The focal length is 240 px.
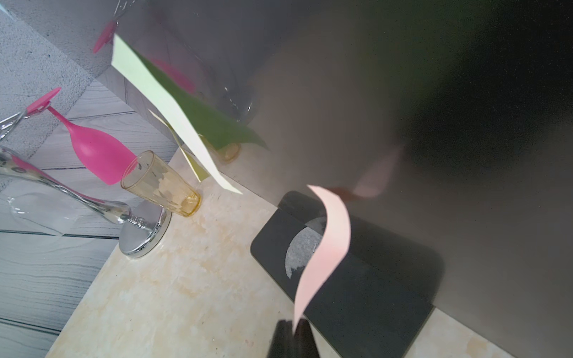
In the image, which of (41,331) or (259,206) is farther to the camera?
(41,331)

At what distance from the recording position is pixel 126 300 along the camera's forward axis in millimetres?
490

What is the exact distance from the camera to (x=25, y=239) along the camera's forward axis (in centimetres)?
50.9

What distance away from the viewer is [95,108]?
1.899 feet

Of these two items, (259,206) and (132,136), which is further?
(132,136)

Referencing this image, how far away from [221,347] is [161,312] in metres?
0.158

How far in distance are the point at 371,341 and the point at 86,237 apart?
26.14 inches

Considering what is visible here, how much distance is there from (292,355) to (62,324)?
2.608ft

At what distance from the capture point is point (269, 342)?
1.032ft

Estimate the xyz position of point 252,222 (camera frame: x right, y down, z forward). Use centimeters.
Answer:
(-5.9, 7.3, 42.6)

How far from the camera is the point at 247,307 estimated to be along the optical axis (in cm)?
35.5

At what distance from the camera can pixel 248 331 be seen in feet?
1.101

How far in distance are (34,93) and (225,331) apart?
1.904ft

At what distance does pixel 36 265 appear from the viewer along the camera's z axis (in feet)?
1.750

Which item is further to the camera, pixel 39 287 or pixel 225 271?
pixel 39 287

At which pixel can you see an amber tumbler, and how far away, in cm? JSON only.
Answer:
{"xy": [160, 183], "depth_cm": 45.6}

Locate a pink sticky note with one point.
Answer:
(325,246)

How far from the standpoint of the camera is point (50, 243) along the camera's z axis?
54.1 centimetres

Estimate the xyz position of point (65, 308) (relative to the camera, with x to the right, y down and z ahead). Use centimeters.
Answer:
(-52.9, 28.9, 58.4)
